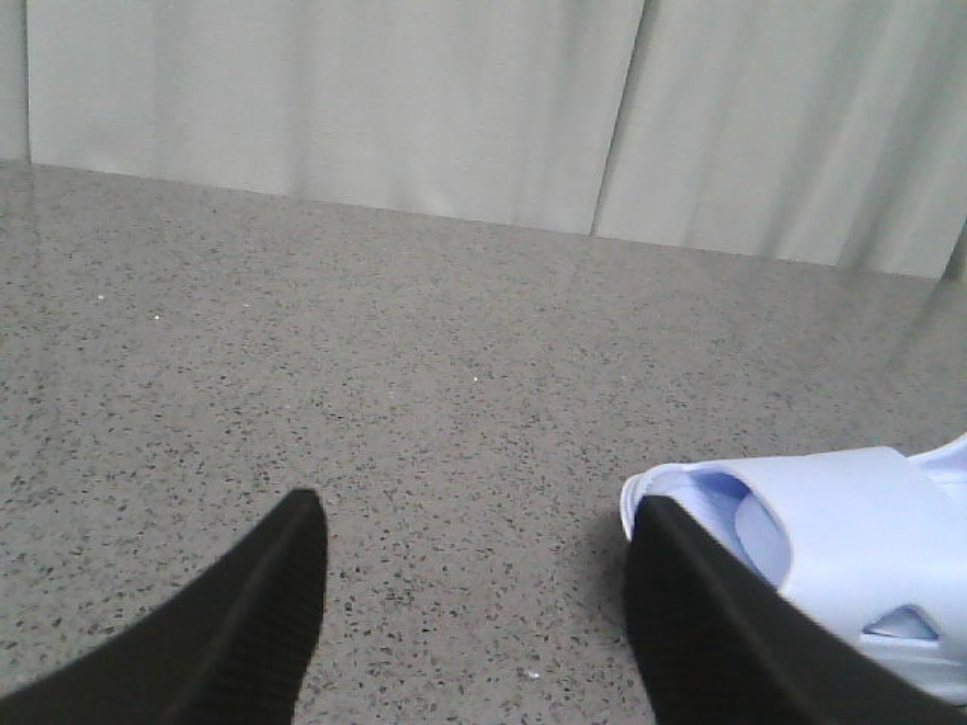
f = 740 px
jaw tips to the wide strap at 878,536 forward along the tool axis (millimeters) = 118
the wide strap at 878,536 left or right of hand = right
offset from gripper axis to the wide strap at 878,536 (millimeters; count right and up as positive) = [137, -84]
